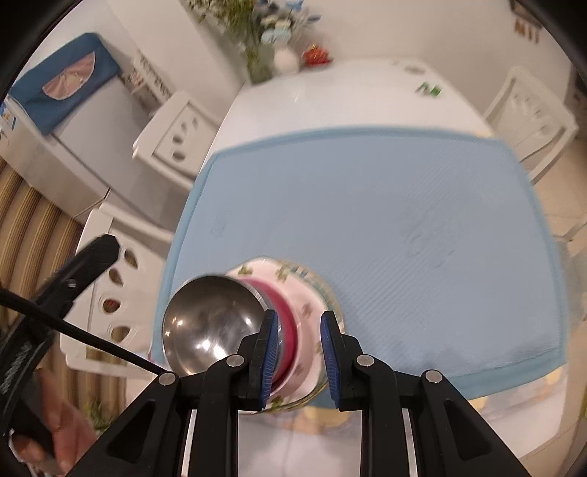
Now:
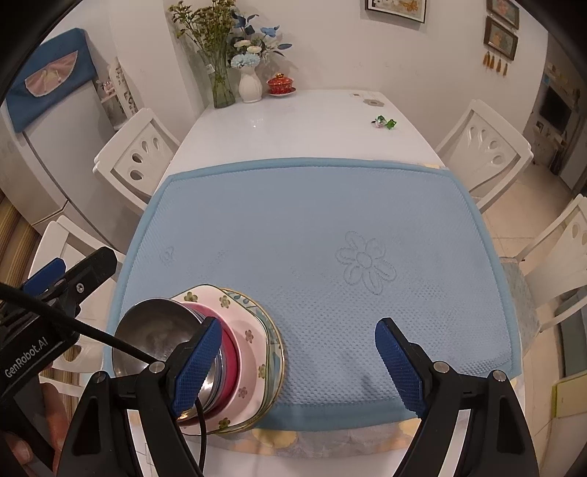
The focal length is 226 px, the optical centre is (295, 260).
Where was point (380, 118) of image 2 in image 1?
[424, 86]
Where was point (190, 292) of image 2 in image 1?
[244, 265]
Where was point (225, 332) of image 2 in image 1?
[282, 308]
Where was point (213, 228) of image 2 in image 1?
[265, 200]
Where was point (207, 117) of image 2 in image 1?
[245, 93]
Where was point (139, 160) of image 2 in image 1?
[181, 141]
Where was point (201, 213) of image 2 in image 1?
[252, 186]
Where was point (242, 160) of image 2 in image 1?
[289, 132]
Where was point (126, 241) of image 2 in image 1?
[174, 220]
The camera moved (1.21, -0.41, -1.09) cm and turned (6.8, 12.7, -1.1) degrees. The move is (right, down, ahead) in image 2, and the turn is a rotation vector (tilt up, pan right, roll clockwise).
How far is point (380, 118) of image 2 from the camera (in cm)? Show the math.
Match in image 1: (424, 86)
Lens distortion: too large to triangulate
Depth ≈ 57.1 cm
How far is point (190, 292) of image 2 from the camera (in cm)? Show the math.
Match in image 1: (244, 265)
Lens distortion: too large to triangulate
Depth ≈ 27.5 cm
